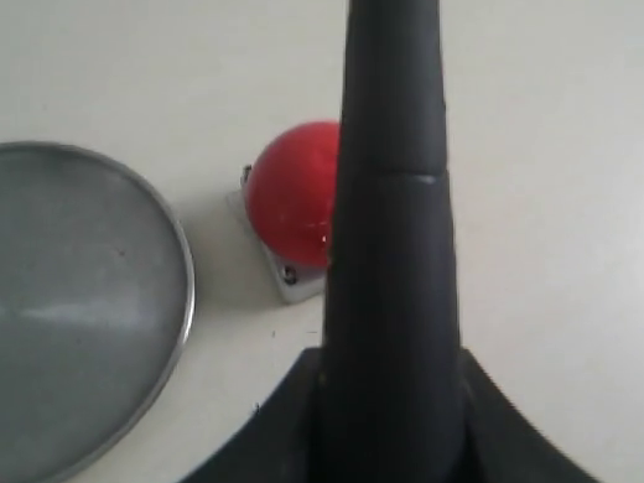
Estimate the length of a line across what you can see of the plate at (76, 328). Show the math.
Real span ≈ 17.9 cm
Edge pixels: (92, 151), (92, 462)
Span in the image = 462 - 151 = 311 px
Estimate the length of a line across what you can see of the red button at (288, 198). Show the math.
Real span ≈ 7.1 cm
Edge pixels: (283, 256), (295, 128)
Span in the image = √((295 - 283)² + (256 - 128)²) = 129 px
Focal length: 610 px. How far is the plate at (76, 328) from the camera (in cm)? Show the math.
Distance from the camera = focal length · real span / span in the image = 610 · 17.9 / 311 = 35.1 cm
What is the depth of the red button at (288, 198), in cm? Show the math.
Distance from the camera = focal length · real span / span in the image = 610 · 7.1 / 129 = 33.6 cm
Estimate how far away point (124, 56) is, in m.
0.43
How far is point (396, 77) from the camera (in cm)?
10.0
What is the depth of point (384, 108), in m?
0.10
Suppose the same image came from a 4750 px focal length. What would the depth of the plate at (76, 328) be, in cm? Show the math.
Distance from the camera = focal length · real span / span in the image = 4750 · 17.9 / 311 = 273.4 cm
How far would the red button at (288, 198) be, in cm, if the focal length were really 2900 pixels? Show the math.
Distance from the camera = focal length · real span / span in the image = 2900 · 7.1 / 129 = 159.6 cm
